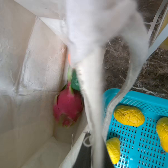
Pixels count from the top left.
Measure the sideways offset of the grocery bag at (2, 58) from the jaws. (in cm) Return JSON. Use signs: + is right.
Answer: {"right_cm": -16}
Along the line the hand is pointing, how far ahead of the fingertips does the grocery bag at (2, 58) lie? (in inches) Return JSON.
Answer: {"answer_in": 4}
